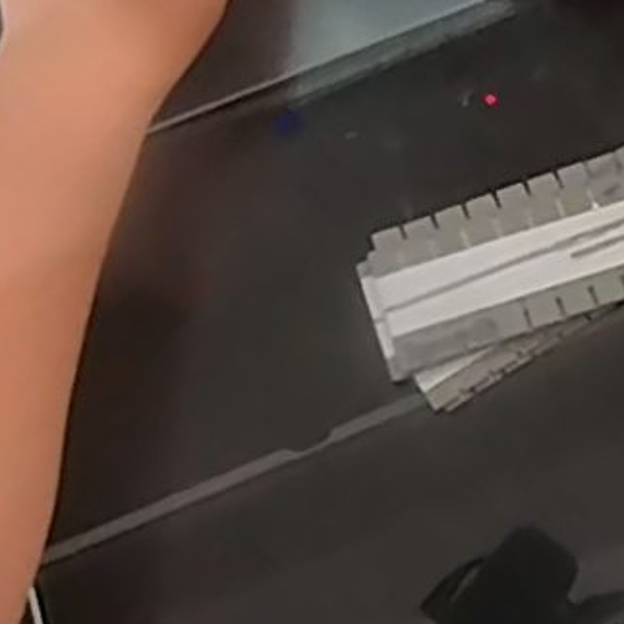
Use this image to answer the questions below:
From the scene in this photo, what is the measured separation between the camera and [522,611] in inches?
26.68

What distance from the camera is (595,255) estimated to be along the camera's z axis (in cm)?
33.2

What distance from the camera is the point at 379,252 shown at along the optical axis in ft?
1.137

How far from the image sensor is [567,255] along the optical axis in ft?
1.092

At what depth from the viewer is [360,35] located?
38.2 centimetres

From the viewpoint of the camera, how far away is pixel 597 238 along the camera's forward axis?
333mm

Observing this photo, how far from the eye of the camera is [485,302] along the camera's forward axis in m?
0.335

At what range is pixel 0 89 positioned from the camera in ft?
1.042

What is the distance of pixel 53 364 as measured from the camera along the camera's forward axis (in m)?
0.309
